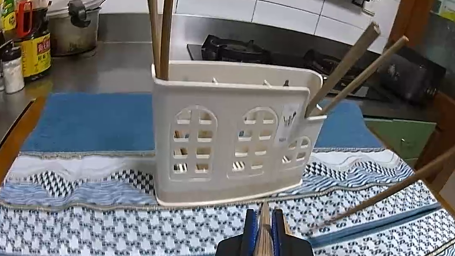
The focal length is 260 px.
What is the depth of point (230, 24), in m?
0.970
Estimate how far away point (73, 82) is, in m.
0.491
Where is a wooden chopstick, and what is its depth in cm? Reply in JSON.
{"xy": [263, 241], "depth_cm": 9.6}
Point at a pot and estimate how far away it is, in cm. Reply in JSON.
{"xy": [73, 24], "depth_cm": 54.3}
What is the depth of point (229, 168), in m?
0.269
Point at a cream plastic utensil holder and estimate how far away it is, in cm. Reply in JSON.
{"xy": [232, 141], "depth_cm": 24.8}
